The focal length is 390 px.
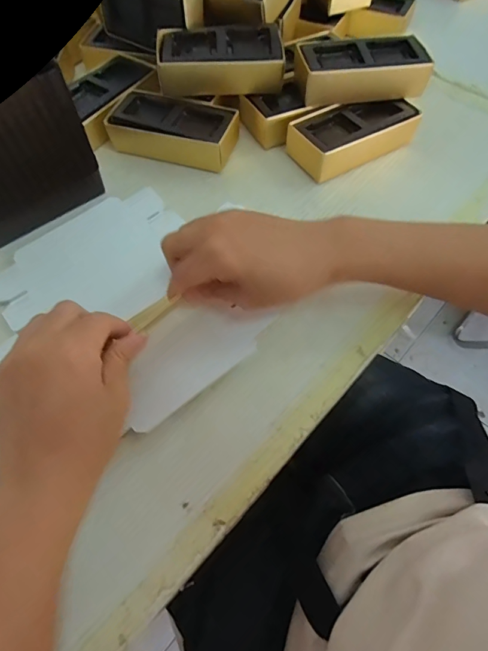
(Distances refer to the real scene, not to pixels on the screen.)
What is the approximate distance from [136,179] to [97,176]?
34 mm

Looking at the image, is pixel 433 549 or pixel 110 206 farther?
pixel 110 206

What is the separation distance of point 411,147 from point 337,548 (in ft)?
1.254

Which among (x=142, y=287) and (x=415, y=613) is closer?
(x=415, y=613)

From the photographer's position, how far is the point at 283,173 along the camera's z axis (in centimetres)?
37.6

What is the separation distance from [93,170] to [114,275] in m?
0.100

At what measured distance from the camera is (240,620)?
34.8cm

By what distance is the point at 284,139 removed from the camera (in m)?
0.379

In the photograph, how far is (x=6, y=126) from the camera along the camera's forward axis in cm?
27.0

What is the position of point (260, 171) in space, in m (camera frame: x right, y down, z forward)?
(0.016, -0.148, 0.375)

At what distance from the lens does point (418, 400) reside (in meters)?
0.445

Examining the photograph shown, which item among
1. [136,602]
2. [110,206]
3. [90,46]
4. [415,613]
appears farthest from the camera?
[90,46]

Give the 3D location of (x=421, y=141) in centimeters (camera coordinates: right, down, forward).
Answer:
(18.0, -18.7, 39.8)

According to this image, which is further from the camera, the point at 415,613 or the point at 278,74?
the point at 278,74

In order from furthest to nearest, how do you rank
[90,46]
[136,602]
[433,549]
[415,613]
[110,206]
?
1. [90,46]
2. [110,206]
3. [433,549]
4. [415,613]
5. [136,602]

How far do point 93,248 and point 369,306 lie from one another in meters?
0.229

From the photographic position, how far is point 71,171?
1.065 feet

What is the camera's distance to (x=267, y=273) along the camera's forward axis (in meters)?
0.233

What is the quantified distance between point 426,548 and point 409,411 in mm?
162

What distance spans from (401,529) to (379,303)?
0.618 ft

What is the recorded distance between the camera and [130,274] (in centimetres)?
32.2

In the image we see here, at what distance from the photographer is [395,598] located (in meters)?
0.261

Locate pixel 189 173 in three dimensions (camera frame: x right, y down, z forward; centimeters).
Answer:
(-5.2, -14.5, 37.4)
